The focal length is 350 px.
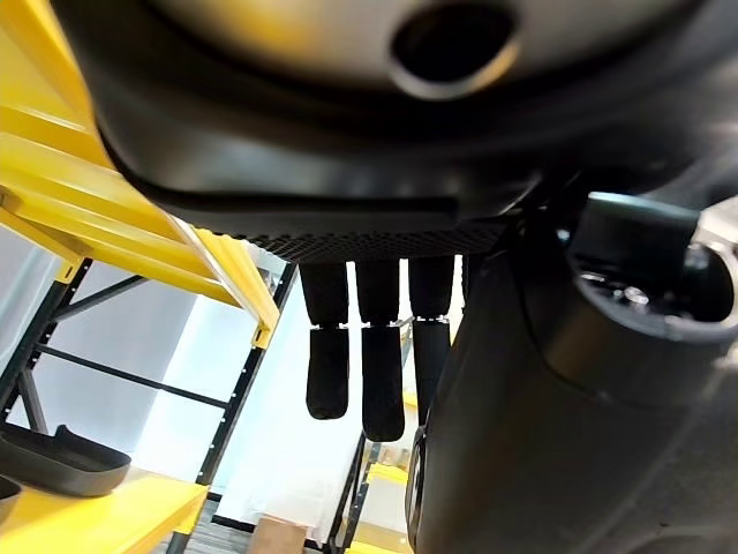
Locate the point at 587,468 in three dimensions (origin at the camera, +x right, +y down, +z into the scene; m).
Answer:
(0.035, 0.029, 0.058)

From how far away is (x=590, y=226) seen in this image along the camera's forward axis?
52 millimetres

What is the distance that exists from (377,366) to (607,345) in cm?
10.7

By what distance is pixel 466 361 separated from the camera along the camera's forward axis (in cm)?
7.1

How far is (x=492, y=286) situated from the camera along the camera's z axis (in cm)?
6.4

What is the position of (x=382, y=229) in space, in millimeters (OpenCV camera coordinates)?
(0, -13, 67)

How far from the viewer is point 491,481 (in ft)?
0.223

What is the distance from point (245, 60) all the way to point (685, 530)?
106 millimetres

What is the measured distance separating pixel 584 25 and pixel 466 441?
70 millimetres

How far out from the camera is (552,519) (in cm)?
6.5

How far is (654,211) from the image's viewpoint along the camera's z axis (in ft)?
0.165

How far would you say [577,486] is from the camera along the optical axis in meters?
0.060

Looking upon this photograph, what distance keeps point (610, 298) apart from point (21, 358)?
41.49 inches

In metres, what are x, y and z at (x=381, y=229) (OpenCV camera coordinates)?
(0.000, -0.013, 0.067)

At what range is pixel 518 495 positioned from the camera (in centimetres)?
6.6

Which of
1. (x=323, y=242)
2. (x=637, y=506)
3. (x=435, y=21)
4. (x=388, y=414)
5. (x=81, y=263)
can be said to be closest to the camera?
(x=435, y=21)

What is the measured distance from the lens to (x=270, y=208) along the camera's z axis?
0.060 m

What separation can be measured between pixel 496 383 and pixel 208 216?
0.060 m

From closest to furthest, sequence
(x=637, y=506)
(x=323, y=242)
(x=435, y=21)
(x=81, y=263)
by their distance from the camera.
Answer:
(x=435, y=21) < (x=637, y=506) < (x=323, y=242) < (x=81, y=263)

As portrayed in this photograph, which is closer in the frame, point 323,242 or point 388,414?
point 323,242

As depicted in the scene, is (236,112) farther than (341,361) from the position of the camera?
No
